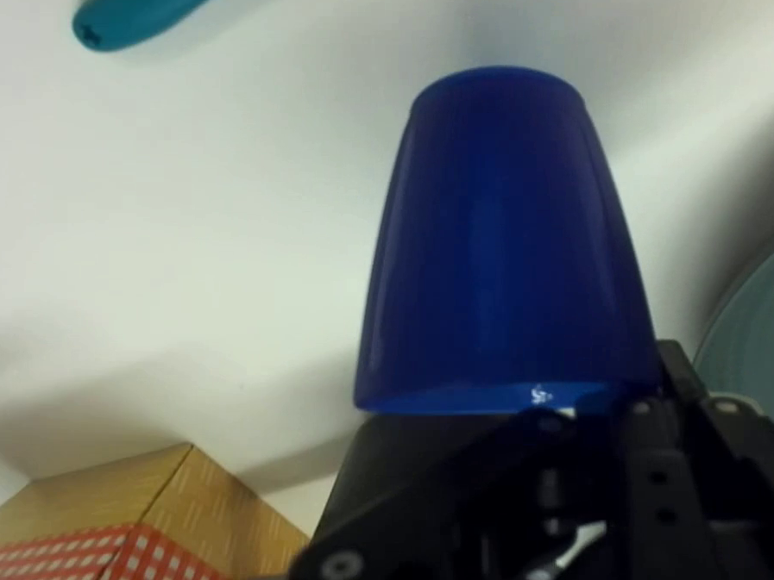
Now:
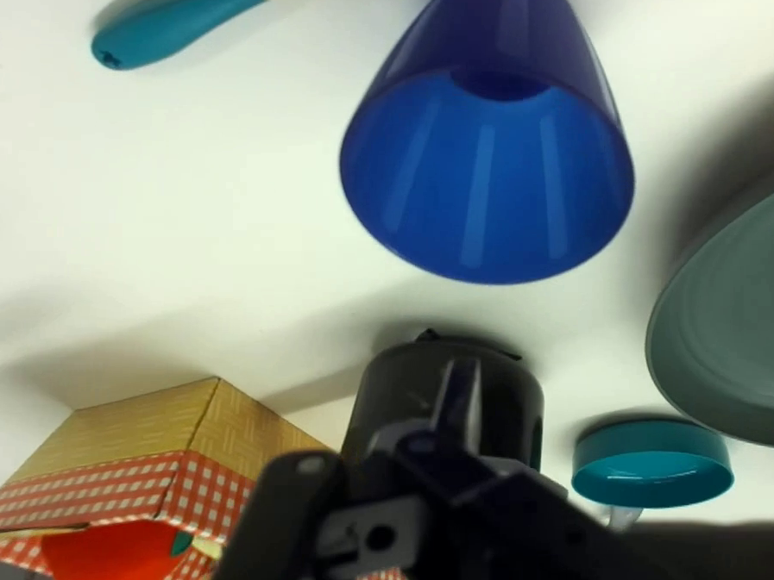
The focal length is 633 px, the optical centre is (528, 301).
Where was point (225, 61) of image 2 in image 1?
[217, 47]
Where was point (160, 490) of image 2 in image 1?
[97, 569]
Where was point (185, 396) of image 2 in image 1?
[151, 464]
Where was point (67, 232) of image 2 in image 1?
[37, 255]
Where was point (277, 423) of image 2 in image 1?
[253, 504]
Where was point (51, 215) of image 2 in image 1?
[20, 234]
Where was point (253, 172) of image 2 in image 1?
[241, 186]
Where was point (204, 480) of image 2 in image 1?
[153, 561]
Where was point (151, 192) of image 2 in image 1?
[129, 208]
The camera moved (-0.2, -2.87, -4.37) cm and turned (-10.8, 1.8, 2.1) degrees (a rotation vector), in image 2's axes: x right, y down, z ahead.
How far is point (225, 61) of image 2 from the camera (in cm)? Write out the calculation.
In image 1: (217, 47)
Lens distortion: small
Without the rotation = (217, 47) rotated by (10.8, -1.8, -2.1) degrees = (146, -97)
Disparity in y = -97 - 61 = -158 px
Pixels from centre = -97 - 301 = -398 px
Depth = (focal length · move down - pixels from centre · move ahead) / disparity = (633 · (-2.87) - (-398) · (-4.37)) / (-158) = (-1816.71 - 1739.26) / (-158) = -3555.97 / (-158) = 22.5 cm
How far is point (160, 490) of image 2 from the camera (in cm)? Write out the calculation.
In image 1: (97, 569)
Lens distortion: small
Without the rotation = (97, 569) rotated by (10.8, -1.8, -2.1) degrees = (103, 456)
Disparity in x = 103 - 160 = -57 px
Pixels from centre = 103 - 528 = -425 px
Depth = (focal length · move right - pixels from centre · move ahead) / disparity = (633 · (-0.2) - (-425) · (-4.37)) / (-57) = (-126.6 - 1857.25) / (-57) = -1983.85 / (-57) = 34.8 cm
